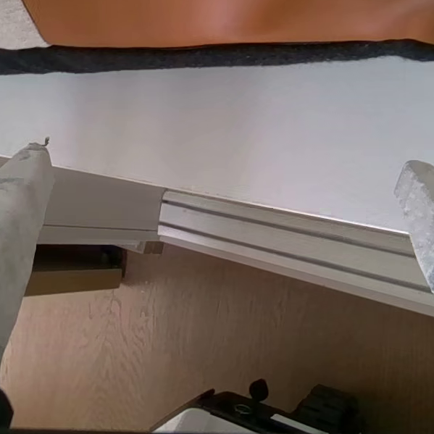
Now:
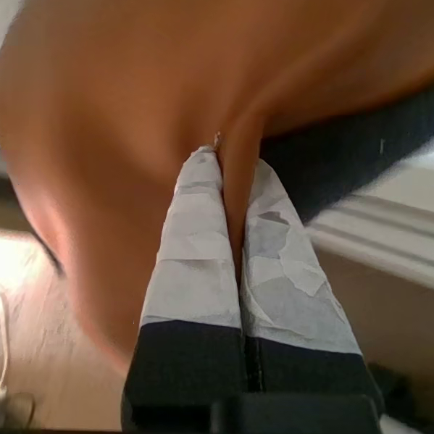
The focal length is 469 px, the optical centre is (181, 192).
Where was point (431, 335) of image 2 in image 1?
[372, 342]
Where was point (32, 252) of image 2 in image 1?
out of view
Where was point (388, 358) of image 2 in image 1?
[333, 371]
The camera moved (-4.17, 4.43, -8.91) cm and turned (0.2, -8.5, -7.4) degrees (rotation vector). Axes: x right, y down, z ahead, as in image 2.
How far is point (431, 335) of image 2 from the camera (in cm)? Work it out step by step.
Same point in image 1: (372, 342)
Lens distortion: small
Corrected for the turn = (372, 342) rotated by (-0.2, 8.5, 7.4) degrees = (436, 385)
Shift in y = 385 - 335 = 50 px
Pixels from centre = 385 - 192 = 193 px
Depth = (focal length × move down - pixels from centre × move ahead) / shift = (469 × 4.43 - 193 × (-8.91)) / 50 = (2077.67 - (-1719.63)) / 50 = 3797.3 / 50 = 75.9 cm
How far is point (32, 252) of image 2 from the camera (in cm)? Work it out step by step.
Same point in image 1: out of view, so can't triangulate
Estimated depth ≈ 172.6 cm
